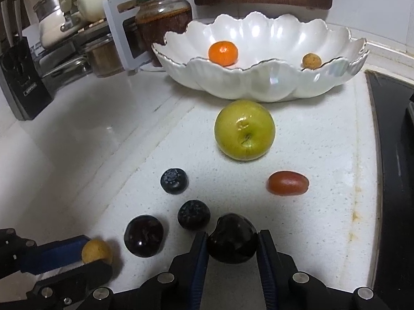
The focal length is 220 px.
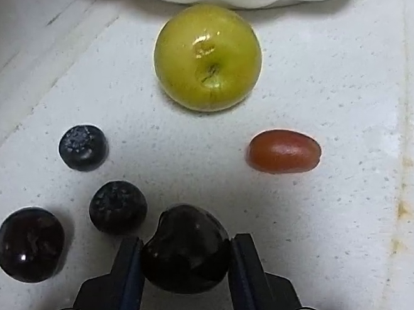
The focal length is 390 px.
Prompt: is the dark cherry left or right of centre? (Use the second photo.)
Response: left

